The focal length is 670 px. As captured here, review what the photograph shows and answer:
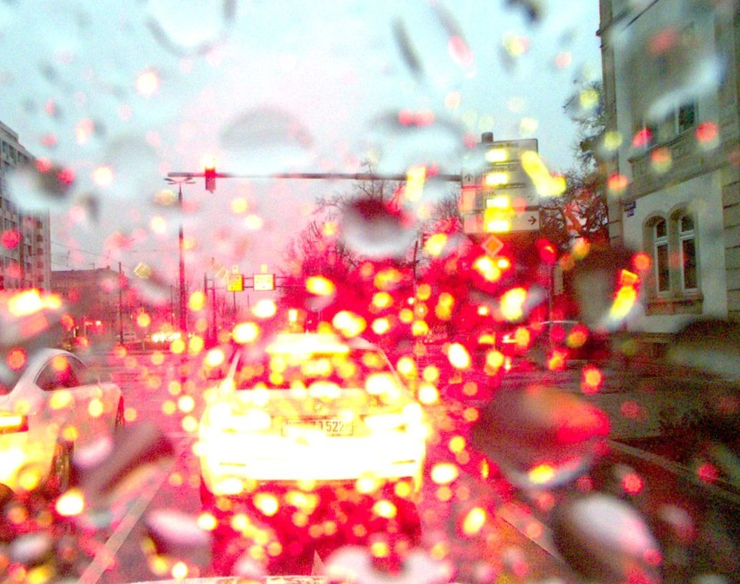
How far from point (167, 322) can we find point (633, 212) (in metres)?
31.9

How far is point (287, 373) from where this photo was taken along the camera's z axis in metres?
4.95

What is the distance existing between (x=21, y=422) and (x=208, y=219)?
2538 inches

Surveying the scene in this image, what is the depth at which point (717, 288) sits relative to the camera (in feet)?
51.6

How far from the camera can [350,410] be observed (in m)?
5.03

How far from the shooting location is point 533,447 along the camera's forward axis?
349 inches

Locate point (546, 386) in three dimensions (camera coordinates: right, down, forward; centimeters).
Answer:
(394, 224, 1666)

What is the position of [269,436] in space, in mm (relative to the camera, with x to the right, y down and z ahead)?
(-778, 1057, 4875)

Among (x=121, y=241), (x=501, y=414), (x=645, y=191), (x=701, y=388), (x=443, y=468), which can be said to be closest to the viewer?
(x=443, y=468)

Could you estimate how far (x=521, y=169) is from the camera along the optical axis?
672 inches

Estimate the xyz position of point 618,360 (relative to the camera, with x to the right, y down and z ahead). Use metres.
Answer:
(5.48, 1.61, 16.59)

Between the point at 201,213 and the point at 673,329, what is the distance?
56.1 metres

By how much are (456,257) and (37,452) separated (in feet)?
43.3

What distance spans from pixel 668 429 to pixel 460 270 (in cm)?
909

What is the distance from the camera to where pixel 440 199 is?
17140mm

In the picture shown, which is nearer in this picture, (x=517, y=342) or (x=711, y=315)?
(x=711, y=315)

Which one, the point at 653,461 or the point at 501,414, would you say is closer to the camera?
the point at 653,461

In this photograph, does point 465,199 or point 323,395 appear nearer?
point 323,395

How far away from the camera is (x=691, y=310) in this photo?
16634mm

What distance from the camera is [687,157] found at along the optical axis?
16.6 meters

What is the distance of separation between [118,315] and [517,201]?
3663 centimetres

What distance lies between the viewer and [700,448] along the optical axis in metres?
7.61

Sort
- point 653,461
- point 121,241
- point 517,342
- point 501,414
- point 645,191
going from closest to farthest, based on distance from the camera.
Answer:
point 653,461
point 501,414
point 645,191
point 517,342
point 121,241
